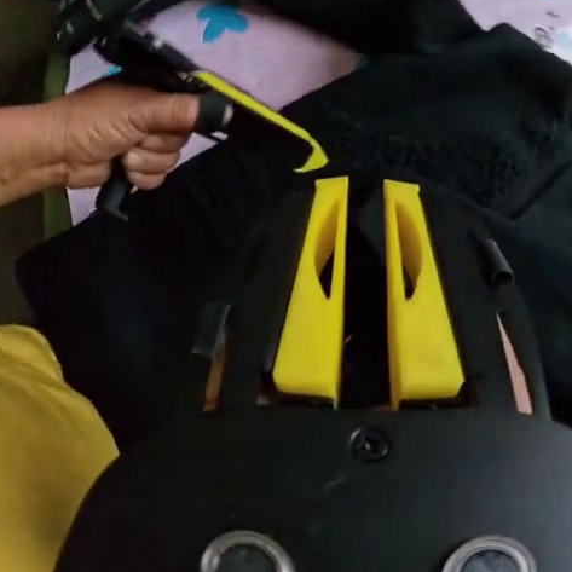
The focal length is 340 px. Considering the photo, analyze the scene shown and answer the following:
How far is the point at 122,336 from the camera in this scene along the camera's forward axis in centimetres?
37.3

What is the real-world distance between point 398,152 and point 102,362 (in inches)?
16.18

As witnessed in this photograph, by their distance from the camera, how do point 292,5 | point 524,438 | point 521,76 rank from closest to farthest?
1. point 524,438
2. point 521,76
3. point 292,5

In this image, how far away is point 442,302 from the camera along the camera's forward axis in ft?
0.238

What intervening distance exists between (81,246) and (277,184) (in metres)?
0.254

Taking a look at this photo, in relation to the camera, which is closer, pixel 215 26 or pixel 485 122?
pixel 485 122

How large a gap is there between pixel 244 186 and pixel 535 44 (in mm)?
418

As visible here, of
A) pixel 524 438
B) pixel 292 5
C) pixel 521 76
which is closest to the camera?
pixel 524 438

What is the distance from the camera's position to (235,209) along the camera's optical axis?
0.352m

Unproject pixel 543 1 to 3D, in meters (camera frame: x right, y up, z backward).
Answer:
(0.457, 0.488, -0.332)

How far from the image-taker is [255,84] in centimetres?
40.4

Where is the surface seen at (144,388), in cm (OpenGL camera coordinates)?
(-15.6, -11.8, -36.7)

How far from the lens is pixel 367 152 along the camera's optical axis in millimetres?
334

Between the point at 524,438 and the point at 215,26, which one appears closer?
the point at 524,438

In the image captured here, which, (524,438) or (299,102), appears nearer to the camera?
(524,438)

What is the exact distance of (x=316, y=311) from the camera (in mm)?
77

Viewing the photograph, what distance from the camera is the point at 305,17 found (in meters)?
0.386

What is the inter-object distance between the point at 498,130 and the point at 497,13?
273 mm

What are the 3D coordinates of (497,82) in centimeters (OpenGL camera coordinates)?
(25.8, 23.9, -30.5)

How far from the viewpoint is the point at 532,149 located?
0.309m

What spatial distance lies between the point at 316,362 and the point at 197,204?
0.327 meters

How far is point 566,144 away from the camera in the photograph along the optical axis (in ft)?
0.989

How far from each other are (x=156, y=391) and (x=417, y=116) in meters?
0.422
